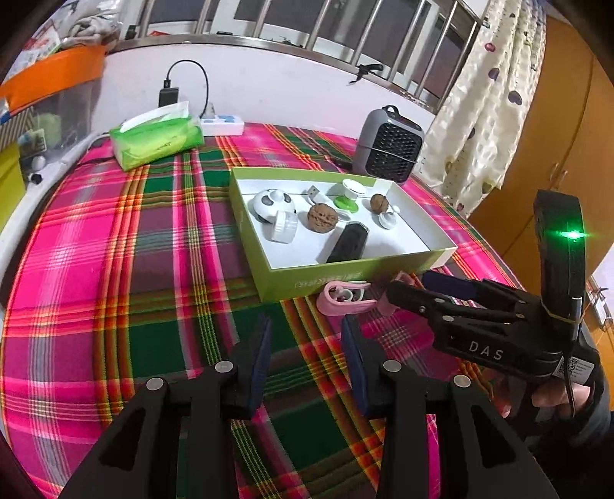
(1) Before I pick it up, is the white round gadget at 286,220 wider than 4 cm? Answer yes or no.
Solution: no
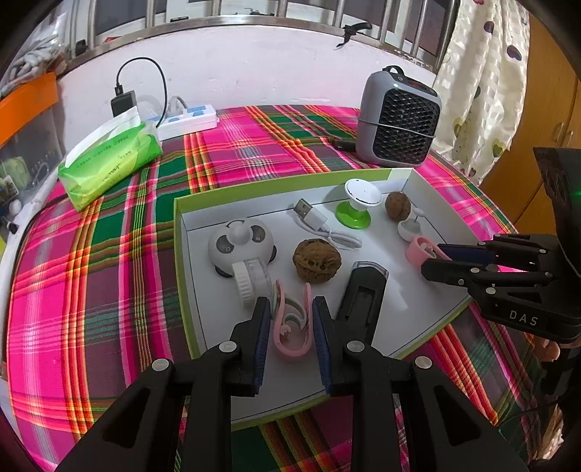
(2) Before I pick it up, is the walnut at 315,259 wider than 5.6 cm? Answer yes or no.
Solution: no
